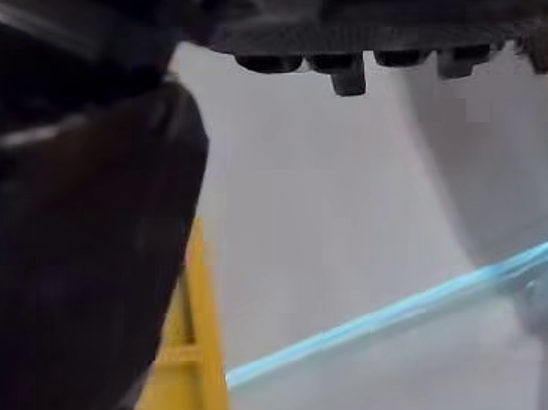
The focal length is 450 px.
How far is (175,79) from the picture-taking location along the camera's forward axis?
6.5 centimetres

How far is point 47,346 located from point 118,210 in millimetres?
17

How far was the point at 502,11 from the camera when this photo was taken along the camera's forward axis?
0.055 m

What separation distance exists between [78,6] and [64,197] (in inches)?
0.90

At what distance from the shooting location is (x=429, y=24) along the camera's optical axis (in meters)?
0.059

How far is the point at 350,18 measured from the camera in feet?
0.193

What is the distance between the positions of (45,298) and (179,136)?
2.6 centimetres

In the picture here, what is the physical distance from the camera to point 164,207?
0.232ft

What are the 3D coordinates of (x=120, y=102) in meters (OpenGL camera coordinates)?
(-0.018, 0.012, -0.056)

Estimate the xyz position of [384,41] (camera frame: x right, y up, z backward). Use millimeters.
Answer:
(17, 25, -66)

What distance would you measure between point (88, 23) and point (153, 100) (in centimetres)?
1.2

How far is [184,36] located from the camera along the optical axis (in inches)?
2.45

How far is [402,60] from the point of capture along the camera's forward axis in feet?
0.280

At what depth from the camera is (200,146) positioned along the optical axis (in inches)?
2.96

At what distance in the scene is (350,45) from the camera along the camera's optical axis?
67 millimetres

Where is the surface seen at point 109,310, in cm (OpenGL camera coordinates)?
(-2.2, -1.4, -6.6)
